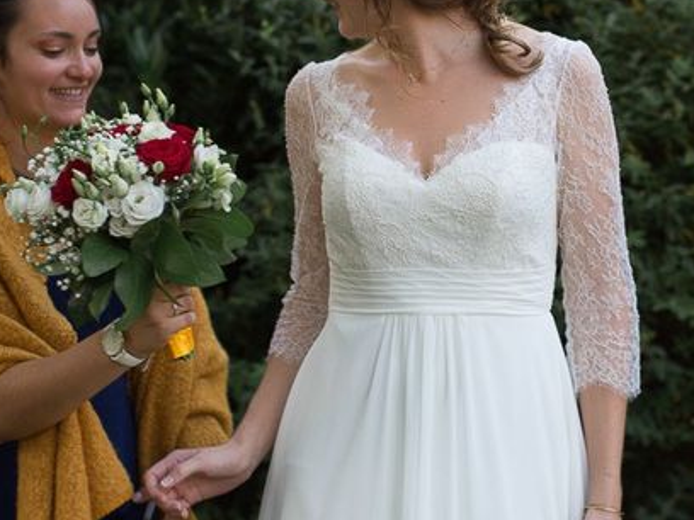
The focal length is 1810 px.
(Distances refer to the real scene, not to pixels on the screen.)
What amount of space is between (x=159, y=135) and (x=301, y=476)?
0.73 m

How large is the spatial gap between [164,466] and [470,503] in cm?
66

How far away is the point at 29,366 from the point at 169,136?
0.57 m

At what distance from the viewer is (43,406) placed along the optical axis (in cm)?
348

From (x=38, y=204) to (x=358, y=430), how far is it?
0.75m

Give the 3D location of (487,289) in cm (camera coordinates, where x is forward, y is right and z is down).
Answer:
(343, 26, 6)

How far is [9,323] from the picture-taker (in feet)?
11.6

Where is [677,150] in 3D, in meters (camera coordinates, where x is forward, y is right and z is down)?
(5.69, 1.03, -0.34)

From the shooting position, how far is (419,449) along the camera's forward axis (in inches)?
133

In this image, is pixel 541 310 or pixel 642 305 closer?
pixel 541 310

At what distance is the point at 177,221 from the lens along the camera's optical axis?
3.28m

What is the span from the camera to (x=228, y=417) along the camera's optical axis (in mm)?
3885

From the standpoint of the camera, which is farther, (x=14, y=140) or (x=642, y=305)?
(x=642, y=305)

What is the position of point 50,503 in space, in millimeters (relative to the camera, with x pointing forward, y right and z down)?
(3609, -594, 489)

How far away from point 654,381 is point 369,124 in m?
2.47

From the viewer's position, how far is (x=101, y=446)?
3.64 m

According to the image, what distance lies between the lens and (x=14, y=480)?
365cm

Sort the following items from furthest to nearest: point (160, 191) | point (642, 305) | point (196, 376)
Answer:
1. point (642, 305)
2. point (196, 376)
3. point (160, 191)

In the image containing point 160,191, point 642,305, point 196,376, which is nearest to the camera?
point 160,191

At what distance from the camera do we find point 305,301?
374 cm

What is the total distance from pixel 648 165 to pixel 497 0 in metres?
2.16

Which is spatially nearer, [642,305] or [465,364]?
[465,364]

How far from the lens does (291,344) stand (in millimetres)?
3743
